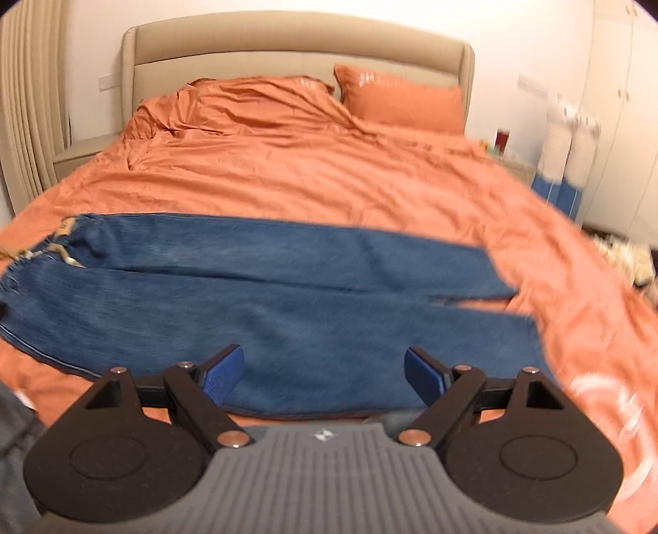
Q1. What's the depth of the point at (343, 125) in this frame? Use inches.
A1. 44.1 inches.

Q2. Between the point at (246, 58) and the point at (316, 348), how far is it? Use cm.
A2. 148.3 centimeters.

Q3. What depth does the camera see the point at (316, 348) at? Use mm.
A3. 366 millimeters.

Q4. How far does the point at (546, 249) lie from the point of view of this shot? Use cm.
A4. 61.0 centimeters.

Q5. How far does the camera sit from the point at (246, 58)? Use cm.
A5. 119.6 centimeters.

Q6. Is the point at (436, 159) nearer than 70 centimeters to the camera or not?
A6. No.

